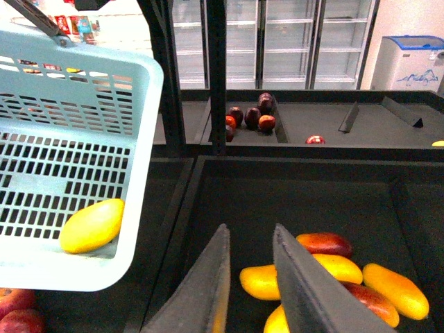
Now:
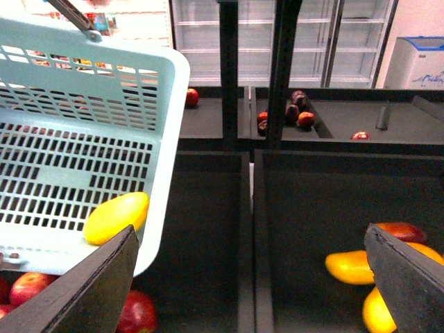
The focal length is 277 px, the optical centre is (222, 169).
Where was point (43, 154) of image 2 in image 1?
[15, 161]
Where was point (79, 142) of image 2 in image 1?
[53, 148]
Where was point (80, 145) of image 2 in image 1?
[54, 151]
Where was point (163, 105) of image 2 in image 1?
[138, 110]
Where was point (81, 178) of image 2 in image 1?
[56, 185]
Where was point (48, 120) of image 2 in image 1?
[20, 125]
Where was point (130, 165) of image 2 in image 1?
[107, 170]
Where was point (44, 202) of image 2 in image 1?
[17, 210]
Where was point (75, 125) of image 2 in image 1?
[48, 131]
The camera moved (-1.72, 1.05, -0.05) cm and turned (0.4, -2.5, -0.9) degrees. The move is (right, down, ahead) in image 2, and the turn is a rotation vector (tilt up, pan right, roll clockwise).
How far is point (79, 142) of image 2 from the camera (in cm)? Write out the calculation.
In image 1: (53, 148)
Lens distortion: small
Corrected for the turn = (53, 148) rotated by (-0.4, 2.5, 0.9) degrees = (70, 148)
Shift in x = 70 - 79 = -9 px, too small to triangulate
Depth: about 50.5 cm
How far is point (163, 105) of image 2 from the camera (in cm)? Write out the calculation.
In image 1: (138, 110)
Lens distortion: small
Corrected for the turn = (138, 110) rotated by (-0.4, 2.5, 0.9) degrees = (152, 112)
Shift in x = 152 - 163 = -11 px
Pixels from centre = 152 - 222 = -70 px
Depth = (focal length * move right - pixels from centre * move ahead) / shift = (277 * (-1.72) - (-70) * (-0.05)) / (-11) = (-476.44 - 3.5) / (-11) = -479.94 / (-11) = 43.6 cm
